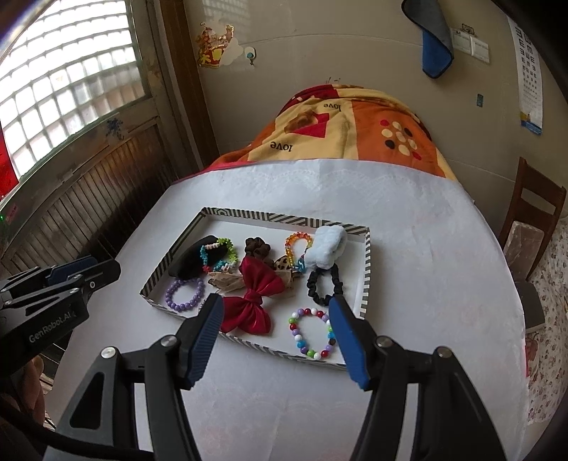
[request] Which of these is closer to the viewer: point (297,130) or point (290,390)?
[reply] point (290,390)
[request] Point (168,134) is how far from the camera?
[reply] 24.6 in
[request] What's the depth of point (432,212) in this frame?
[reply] 14.0 in
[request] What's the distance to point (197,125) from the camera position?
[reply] 27.9 in
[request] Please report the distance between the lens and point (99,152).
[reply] 15.4 in
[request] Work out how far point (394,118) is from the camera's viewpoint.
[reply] 18.7 in
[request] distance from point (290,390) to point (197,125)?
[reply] 33.7 in
